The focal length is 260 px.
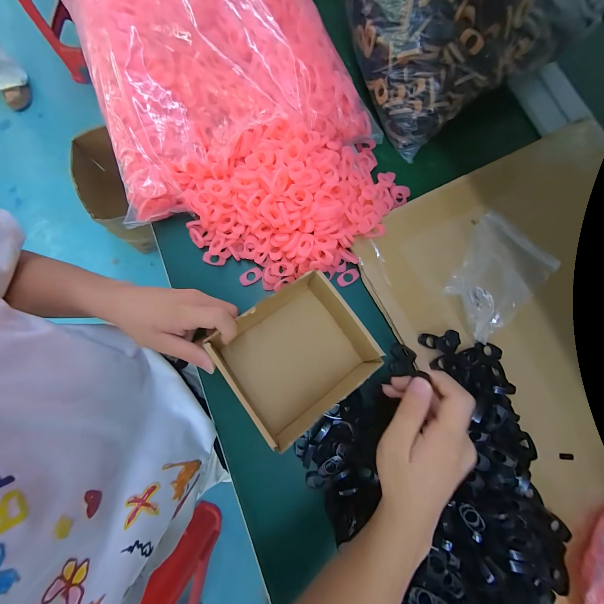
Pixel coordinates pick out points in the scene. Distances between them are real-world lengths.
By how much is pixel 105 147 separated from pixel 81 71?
794mm

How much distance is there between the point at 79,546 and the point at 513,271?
506 mm

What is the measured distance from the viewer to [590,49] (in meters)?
0.460

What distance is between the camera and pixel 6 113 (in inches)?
57.12

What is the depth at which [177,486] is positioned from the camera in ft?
0.818

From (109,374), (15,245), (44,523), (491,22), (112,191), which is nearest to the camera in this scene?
(44,523)

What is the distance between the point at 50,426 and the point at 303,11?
52.3 centimetres

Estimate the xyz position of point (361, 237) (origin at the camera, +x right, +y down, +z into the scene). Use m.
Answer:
(0.085, -0.092, 0.374)

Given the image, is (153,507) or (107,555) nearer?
(107,555)

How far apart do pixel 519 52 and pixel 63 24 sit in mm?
1746

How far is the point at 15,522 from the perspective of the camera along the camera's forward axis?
149 millimetres

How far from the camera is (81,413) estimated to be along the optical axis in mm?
222

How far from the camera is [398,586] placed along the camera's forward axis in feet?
0.743

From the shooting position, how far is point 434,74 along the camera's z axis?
0.364m

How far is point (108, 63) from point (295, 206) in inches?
12.19

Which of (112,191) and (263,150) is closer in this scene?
(263,150)

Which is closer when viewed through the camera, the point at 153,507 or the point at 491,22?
the point at 153,507

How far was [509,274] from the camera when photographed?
0.342 meters

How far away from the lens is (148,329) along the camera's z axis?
28.2 cm

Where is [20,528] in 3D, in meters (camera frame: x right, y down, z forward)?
(-0.162, 0.130, 0.151)

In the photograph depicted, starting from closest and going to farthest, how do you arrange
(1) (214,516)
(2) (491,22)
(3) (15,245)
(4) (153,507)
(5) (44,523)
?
(5) (44,523) → (4) (153,507) → (3) (15,245) → (2) (491,22) → (1) (214,516)

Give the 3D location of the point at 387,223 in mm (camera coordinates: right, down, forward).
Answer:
(124, -114, 380)

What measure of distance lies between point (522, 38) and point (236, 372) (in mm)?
567
